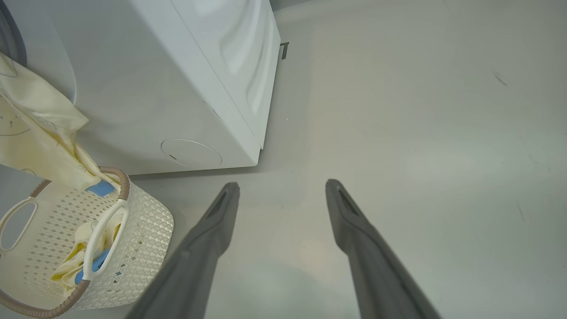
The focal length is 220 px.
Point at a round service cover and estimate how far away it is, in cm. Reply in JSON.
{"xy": [192, 153], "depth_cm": 39.7}
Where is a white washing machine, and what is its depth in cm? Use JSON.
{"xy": [176, 89], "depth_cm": 26.2}
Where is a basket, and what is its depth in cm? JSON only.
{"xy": [145, 225], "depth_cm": 36.0}
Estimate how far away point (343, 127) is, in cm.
44.2
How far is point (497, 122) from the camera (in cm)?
36.6
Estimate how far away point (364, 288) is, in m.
0.06
